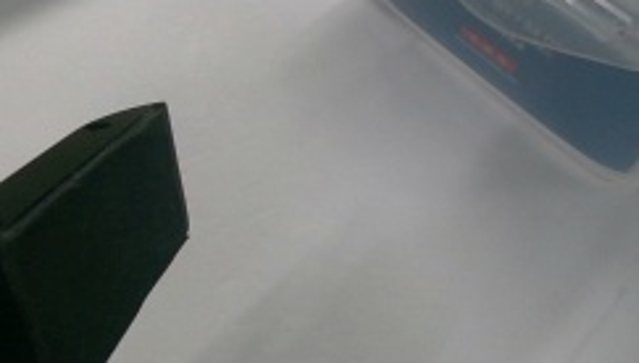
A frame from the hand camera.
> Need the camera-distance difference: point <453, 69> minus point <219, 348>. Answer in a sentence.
I'd say 34 millimetres.
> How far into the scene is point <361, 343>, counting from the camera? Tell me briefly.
Depth: 136 millimetres.
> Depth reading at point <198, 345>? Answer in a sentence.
The camera is 138 millimetres from point <198, 345>.
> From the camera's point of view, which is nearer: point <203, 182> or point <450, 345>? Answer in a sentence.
I'd say point <450, 345>.
